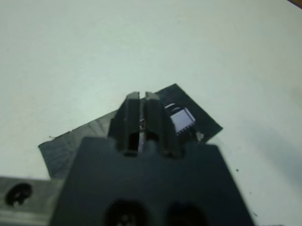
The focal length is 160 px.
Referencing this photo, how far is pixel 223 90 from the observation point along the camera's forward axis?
16.2 cm

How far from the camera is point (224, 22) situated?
23.5 cm

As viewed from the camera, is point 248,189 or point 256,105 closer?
point 248,189

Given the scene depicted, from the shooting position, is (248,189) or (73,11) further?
(73,11)

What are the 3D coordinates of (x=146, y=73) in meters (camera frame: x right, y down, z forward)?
(-0.004, -0.039, 0.153)

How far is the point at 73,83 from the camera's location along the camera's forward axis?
13.0 centimetres

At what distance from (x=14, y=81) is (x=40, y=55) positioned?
0.034 meters

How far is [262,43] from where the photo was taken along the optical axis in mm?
226

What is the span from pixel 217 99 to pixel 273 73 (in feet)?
0.314

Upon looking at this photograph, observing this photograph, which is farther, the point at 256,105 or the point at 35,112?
the point at 256,105

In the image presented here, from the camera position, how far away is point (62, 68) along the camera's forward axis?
13.5 cm

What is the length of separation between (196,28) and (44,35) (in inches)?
7.08

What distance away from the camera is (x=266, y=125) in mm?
148

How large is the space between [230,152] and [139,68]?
108 mm

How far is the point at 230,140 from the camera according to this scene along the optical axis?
131 millimetres

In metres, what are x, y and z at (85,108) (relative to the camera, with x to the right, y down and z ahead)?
(-0.052, -0.004, 0.123)

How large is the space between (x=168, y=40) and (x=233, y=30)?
0.111 metres

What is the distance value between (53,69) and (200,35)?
0.175 meters

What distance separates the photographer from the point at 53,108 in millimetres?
116

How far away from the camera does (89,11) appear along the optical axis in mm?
180

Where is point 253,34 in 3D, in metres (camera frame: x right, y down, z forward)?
(0.146, -0.113, 0.233)
